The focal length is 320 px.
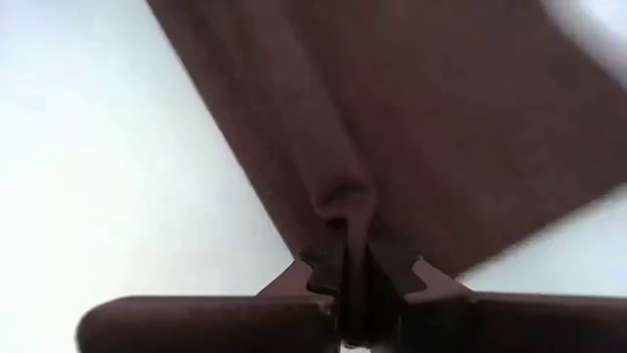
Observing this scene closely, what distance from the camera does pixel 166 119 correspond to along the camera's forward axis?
152 millimetres

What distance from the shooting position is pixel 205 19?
0.472 feet

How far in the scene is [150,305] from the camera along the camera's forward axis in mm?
35

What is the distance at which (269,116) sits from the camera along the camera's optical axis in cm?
13.7

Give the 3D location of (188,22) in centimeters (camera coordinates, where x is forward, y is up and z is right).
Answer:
(14.7, 7.3, -6.0)

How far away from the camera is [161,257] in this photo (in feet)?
0.491

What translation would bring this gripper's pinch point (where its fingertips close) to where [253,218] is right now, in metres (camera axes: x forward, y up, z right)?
(0.035, 0.001, -0.039)

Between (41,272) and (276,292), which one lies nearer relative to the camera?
(276,292)

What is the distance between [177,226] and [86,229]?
0.161 feet

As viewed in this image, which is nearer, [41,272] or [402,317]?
[402,317]

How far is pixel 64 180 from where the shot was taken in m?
0.159

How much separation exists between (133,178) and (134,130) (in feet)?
0.077

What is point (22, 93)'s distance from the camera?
16.5 centimetres

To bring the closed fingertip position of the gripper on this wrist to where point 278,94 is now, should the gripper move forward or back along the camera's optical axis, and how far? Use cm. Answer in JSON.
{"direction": "forward", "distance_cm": 2.7}

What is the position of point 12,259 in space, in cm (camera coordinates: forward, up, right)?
(16.1, -4.1, -15.6)

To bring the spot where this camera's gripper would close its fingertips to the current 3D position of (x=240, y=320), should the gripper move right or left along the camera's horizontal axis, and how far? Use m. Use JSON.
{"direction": "left", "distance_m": 0.019}

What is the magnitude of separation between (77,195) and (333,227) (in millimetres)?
139

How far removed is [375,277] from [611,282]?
0.114 m

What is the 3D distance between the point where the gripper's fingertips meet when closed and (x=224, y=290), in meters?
0.071

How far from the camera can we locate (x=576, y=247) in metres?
0.126

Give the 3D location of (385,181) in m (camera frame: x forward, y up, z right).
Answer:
(0.132, -0.001, 0.028)

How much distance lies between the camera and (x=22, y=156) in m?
0.163

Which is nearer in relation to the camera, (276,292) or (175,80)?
(276,292)

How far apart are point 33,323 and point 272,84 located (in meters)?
0.168

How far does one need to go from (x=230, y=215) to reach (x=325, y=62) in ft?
0.264
